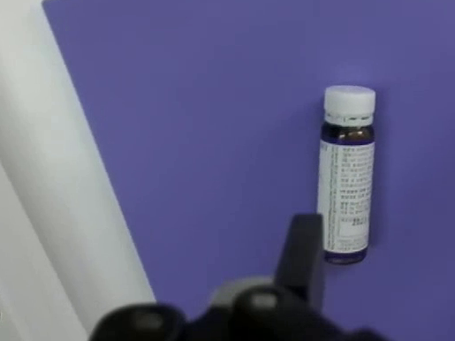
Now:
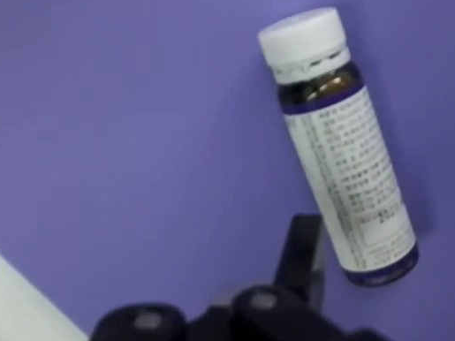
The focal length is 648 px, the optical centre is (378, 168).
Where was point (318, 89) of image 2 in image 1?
[347, 133]
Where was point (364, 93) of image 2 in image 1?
[372, 145]
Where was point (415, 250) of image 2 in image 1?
[365, 251]
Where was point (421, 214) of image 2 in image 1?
[376, 231]
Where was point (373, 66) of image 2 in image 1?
[383, 132]
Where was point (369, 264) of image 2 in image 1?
[336, 248]
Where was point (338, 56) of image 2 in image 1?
[367, 119]
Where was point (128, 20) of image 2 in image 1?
[252, 51]
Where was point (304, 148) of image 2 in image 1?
[325, 164]
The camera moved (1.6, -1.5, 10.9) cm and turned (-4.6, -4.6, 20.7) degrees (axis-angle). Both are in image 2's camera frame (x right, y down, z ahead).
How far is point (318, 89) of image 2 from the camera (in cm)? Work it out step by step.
Same point in image 1: (347, 133)
Lens distortion: small
Corrected for the turn = (347, 133) rotated by (4.6, 4.6, -20.7) degrees = (378, 86)
Shift in x = 378 - 318 = 60 px
Pixels from centre = 378 - 378 = 0 px
Depth = (focal length × move right - pixels from centre × move ahead) / shift = (648 × 1.6 - 0 × 10.9) / 60 = (1036.8 - 0) / 60 = 1036.8 / 60 = 17.3 cm
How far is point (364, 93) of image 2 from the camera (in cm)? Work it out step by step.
Same point in image 1: (372, 145)
Lens distortion: small
Corrected for the turn = (372, 145) rotated by (4.6, 4.6, -20.7) degrees = (406, 88)
Shift in x = 406 - 364 = 42 px
Pixels from centre = 406 - 378 = 28 px
Depth = (focal length × move right - pixels from centre × move ahead) / shift = (648 × 1.6 - 28 × 10.9) / 42 = (1036.8 - 305.2) / 42 = 731.6 / 42 = 17.4 cm
